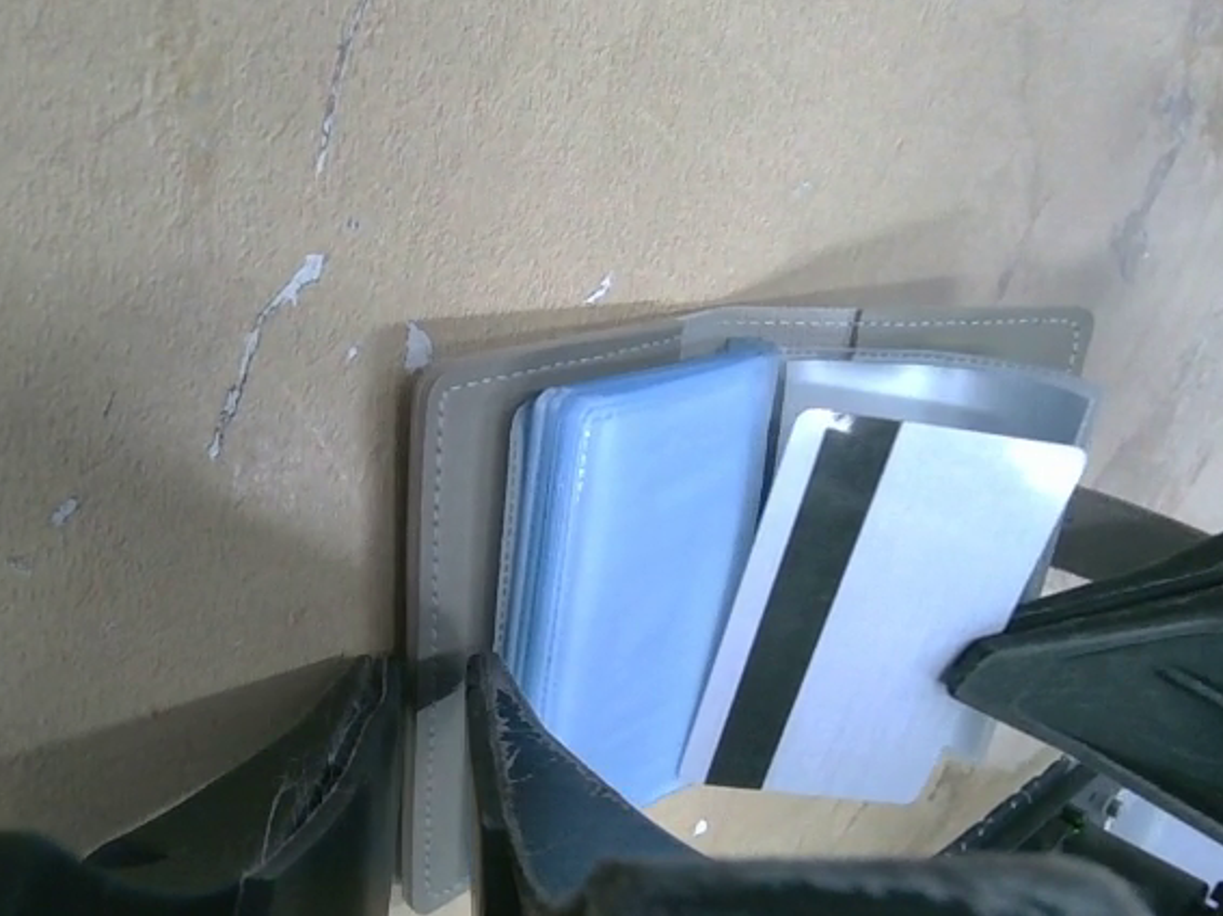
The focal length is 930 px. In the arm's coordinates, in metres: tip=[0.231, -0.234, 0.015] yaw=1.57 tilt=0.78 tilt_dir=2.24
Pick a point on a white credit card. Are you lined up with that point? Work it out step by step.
White credit card: pixel (915, 508)
Where the gripper would land if it went straight down: (420, 667)
Error right in the picture ≈ 0.089 m
Error up in the picture ≈ 0.017 m
Picture right, in the arm's axes = (cos(yaw), sin(yaw)) = (cos(1.57), sin(1.57)) = (0.001, 1.000)
Picture up, in the arm's axes = (-sin(yaw), cos(yaw)) = (-1.000, 0.001)
Move = error right × picture right + error up × picture up = 0.089 × (0.001, 1.000) + 0.017 × (-1.000, 0.001) = (-0.017, 0.089) m
Target = tip + move = (0.231, -0.234) + (-0.017, 0.089) = (0.214, -0.145) m
Length of the move = √((-0.017)² + 0.089²) = 0.091 m
Lined up (within 0.02 m)? 0.091 ≥ 0.02, so no
